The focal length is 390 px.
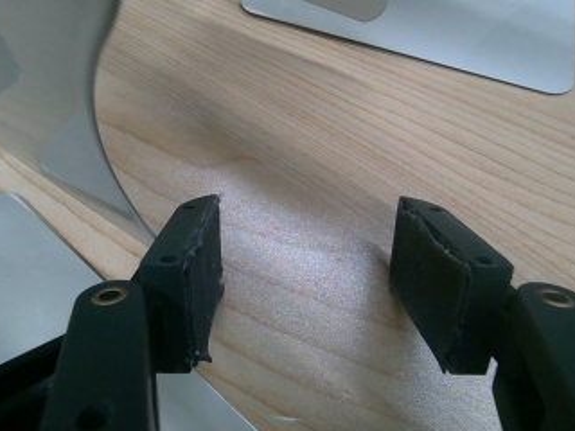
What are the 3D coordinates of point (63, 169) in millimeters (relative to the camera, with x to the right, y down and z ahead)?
(-72, -15, 124)

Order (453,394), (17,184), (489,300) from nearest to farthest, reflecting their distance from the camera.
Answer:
(489,300) < (453,394) < (17,184)

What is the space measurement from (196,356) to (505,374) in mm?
54

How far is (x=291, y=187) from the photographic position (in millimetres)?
123

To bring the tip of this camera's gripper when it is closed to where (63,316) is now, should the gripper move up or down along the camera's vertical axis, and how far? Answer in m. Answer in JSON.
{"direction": "down", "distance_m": 0.020}

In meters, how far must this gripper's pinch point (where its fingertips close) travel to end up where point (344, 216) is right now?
0.014

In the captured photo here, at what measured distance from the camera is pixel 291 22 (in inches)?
6.43

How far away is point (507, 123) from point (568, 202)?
0.034 m

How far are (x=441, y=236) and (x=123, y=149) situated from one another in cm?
10.2

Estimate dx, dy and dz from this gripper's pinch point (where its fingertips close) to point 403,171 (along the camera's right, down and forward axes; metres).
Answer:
(0.032, -0.021, 0.015)

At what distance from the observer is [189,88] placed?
14.3 centimetres

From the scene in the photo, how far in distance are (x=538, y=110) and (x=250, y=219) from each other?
0.112 m

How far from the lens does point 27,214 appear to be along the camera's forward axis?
0.115 m

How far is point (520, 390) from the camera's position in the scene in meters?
0.062

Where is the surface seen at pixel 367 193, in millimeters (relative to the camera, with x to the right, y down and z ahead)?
(25, -7, 123)

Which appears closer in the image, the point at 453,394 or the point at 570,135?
the point at 453,394

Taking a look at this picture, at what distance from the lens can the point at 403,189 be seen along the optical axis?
0.124 m

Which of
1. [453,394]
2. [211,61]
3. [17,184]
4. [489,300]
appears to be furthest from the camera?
[211,61]

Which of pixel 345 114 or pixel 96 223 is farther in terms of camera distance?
pixel 345 114

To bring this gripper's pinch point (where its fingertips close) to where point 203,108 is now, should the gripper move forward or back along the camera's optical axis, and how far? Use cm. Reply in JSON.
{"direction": "forward", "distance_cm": 2.6}

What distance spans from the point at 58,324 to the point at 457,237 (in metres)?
0.098

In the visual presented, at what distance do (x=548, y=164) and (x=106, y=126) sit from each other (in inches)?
5.90

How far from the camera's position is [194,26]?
0.528ft

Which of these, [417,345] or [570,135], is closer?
[417,345]

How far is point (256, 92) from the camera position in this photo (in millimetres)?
143

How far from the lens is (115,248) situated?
4.36 inches

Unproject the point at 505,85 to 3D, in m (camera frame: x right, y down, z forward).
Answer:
(0.082, -0.049, 0.149)
